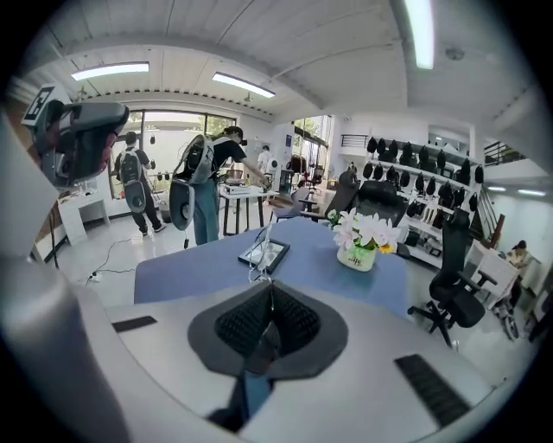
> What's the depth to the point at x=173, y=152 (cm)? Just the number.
287.6
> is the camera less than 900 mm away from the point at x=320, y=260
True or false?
True
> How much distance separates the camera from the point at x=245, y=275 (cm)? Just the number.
34.1
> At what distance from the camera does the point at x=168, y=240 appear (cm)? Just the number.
180.8
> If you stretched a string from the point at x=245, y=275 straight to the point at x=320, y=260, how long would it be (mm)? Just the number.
251
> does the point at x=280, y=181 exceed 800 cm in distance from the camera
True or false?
False
